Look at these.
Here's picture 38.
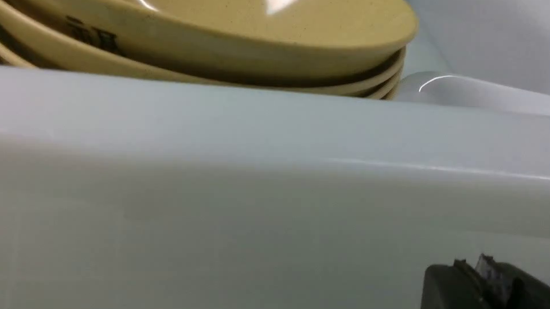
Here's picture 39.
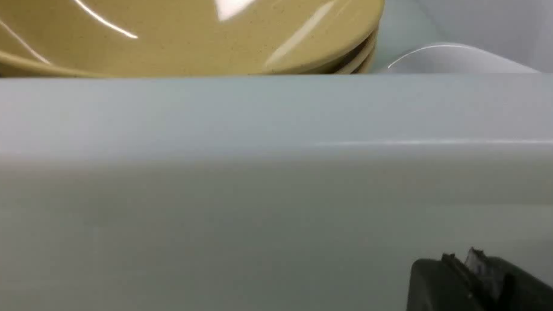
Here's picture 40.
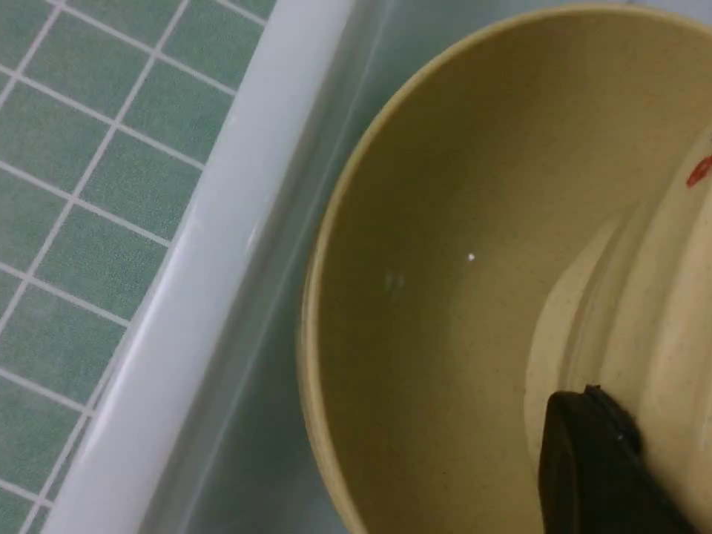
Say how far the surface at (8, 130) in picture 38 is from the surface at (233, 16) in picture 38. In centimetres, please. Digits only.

24.0

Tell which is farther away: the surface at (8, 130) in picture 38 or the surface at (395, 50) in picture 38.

surface at (395, 50) in picture 38

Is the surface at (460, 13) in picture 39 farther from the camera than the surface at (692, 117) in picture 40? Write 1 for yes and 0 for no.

1

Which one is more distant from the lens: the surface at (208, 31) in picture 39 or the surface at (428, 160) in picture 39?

surface at (208, 31) in picture 39

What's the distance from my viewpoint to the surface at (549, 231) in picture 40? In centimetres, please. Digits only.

26.3

